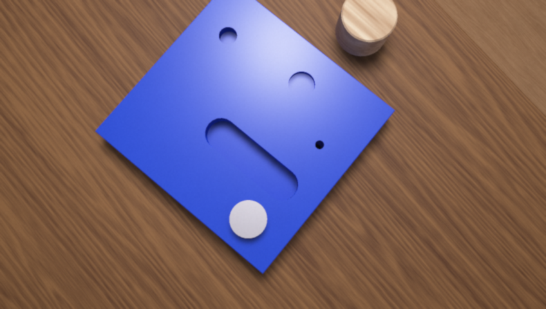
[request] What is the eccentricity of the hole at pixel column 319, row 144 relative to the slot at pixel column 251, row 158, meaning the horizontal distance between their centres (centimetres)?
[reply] about 5 cm
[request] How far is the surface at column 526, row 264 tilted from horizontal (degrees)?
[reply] about 0°
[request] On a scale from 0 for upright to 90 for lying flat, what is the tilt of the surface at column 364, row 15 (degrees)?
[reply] about 90°
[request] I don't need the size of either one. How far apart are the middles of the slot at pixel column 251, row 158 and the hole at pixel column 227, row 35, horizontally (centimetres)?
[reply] about 10 cm
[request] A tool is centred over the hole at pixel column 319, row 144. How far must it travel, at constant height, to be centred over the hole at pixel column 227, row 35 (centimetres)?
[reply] about 11 cm
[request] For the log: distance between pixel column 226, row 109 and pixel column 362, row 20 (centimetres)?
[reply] about 12 cm
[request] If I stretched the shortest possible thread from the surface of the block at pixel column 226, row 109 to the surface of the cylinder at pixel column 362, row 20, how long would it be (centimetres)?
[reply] about 2 cm
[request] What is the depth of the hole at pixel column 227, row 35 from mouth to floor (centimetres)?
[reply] about 1 cm
